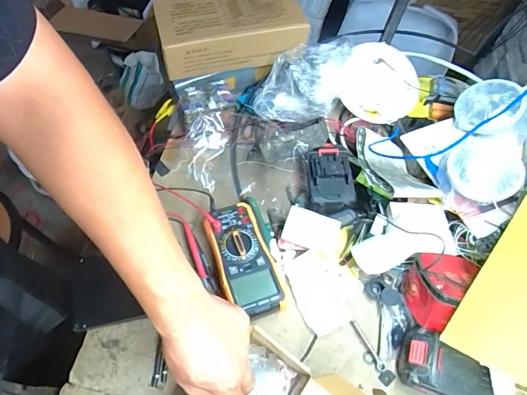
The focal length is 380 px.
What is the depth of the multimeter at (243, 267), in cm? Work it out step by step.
Endpoints: (226, 206), (262, 315)
True span ≈ 17.3 cm
Span in the image = √((262 - 226)² + (315 - 206)²) = 115 px
Distance from the camera = focal length × true span / span in the image = 380 × 17.3 / 115 = 57.2 cm
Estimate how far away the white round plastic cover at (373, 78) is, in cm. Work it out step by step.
Endpoints: (378, 42), (378, 124)
True span ≈ 15.8 cm
Span in the image = 124 - 42 = 82 px
Distance from the camera = focal length × true span / span in the image = 380 × 15.8 / 82 = 73.2 cm
